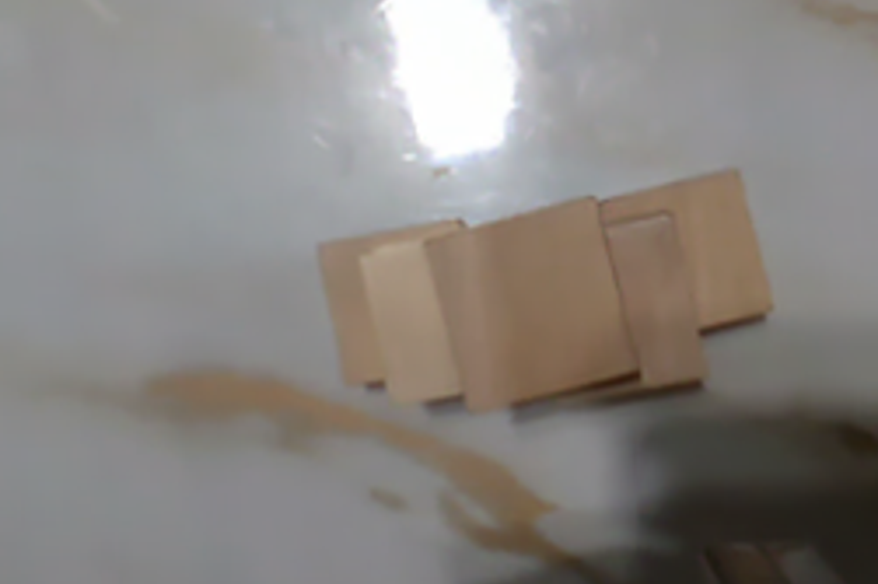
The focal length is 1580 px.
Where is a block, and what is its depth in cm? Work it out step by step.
Location: (704, 204)
Opposite edges: (670, 187), (706, 326)
Span in pixels = sqrt((706 - 670)**2 + (326 - 187)**2) = 144 px
Real span ~ 2.9 cm
Distance from the camera = focal length * real span / span in pixels = 1580 * 2.9 / 144 = 31.8 cm
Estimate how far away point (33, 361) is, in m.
0.351
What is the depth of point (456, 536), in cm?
34.8
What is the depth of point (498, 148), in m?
0.348
